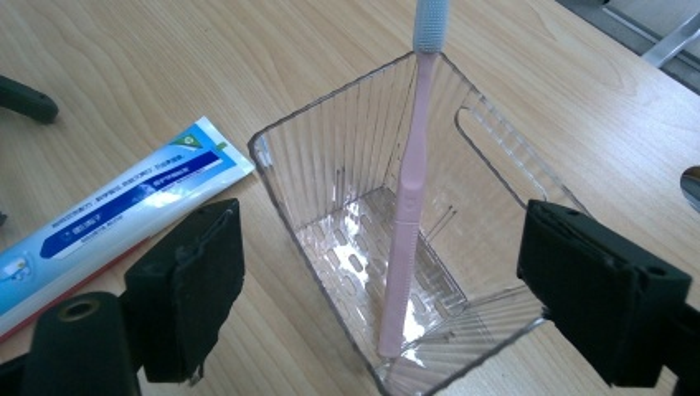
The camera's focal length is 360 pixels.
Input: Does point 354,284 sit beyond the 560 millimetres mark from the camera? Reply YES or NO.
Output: NO
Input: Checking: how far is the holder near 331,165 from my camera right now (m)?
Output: 0.191 metres, roughly.
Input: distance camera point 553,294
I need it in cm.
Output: Maybe 8.4 centimetres.
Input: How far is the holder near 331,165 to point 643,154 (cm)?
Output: About 25.5 centimetres, straight-line.
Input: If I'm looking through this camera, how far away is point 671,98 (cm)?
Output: Maybe 30.5 centimetres.
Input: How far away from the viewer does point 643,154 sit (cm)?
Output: 27.8 centimetres.
